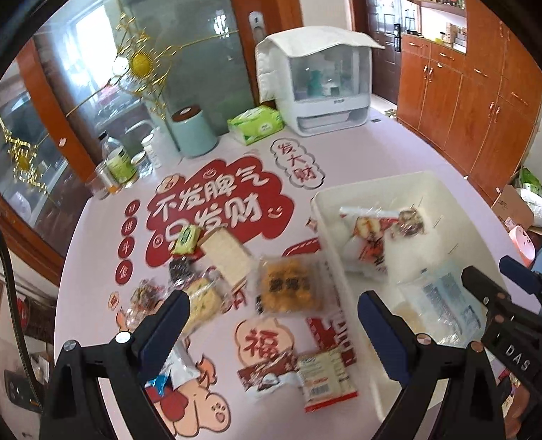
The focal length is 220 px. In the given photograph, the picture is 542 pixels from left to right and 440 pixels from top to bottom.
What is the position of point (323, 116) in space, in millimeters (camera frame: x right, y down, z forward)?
(133, -265, 497)

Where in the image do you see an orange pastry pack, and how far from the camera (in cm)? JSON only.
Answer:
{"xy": [290, 286], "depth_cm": 25.7}

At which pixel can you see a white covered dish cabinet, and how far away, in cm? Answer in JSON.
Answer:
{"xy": [318, 75], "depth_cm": 41.8}

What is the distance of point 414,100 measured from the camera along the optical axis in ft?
4.64

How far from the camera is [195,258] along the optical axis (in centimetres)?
34.8

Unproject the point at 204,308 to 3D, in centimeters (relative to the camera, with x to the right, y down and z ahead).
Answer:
(-9.2, 12.0, 27.1)

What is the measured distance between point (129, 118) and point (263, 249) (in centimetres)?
56.4

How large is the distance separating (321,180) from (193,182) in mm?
293

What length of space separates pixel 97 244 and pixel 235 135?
1.563 ft

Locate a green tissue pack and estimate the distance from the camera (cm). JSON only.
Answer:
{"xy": [255, 122], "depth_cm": 52.1}

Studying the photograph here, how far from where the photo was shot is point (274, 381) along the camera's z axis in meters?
0.20

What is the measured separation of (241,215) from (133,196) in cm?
35.1

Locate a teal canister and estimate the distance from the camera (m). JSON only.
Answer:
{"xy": [193, 132], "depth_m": 0.505}

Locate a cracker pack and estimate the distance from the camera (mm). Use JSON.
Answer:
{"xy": [226, 255], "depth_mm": 334}

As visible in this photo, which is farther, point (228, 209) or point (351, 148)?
point (351, 148)

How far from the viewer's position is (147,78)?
0.43m

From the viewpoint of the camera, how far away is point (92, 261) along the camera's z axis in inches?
15.41

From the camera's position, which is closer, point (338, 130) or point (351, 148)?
point (351, 148)

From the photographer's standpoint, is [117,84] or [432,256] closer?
[432,256]

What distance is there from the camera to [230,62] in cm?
49.3

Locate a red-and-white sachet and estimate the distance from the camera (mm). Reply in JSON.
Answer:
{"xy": [326, 378], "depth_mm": 200}

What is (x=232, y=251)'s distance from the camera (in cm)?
33.6

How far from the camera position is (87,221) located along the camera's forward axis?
19.57 inches
